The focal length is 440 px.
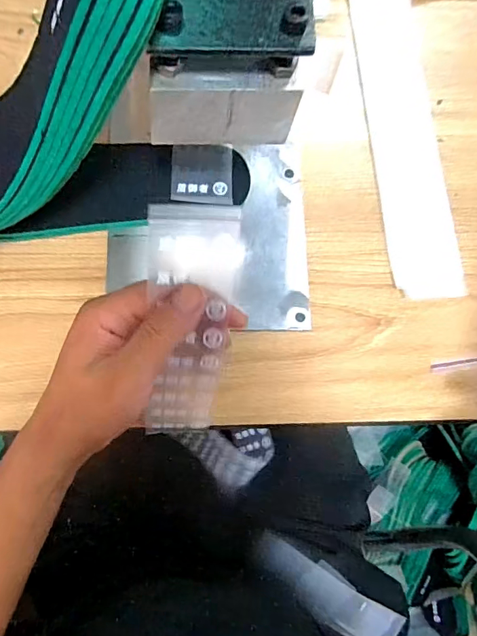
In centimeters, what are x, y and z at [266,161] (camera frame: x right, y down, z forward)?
(1.8, -11.3, 35.6)

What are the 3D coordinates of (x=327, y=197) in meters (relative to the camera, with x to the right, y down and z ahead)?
(0.062, -0.086, 0.356)

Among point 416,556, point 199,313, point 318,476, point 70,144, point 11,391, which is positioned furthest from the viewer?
point 416,556

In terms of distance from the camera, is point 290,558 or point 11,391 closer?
point 11,391

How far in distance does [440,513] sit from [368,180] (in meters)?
0.714

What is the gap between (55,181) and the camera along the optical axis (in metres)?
0.251

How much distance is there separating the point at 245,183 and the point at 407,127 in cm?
13.8

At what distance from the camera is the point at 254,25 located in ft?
0.748

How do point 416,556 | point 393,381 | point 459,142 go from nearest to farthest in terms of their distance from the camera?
point 393,381 < point 459,142 < point 416,556

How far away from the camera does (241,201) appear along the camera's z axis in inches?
13.28

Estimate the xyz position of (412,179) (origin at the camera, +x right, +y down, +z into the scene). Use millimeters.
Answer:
(125, -98, 370)

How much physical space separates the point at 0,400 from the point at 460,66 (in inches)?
17.30

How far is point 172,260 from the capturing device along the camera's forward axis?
21.2cm

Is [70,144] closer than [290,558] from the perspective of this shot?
Yes

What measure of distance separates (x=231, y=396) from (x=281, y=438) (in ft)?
0.814

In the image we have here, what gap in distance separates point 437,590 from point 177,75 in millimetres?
988

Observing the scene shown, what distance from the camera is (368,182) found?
0.364 metres

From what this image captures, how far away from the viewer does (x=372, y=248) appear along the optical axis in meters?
0.350

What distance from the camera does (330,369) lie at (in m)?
0.315

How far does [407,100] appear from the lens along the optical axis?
15.53 inches

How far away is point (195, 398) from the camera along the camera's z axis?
0.260 m

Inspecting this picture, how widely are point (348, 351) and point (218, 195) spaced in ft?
0.474

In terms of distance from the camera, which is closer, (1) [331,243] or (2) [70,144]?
(2) [70,144]
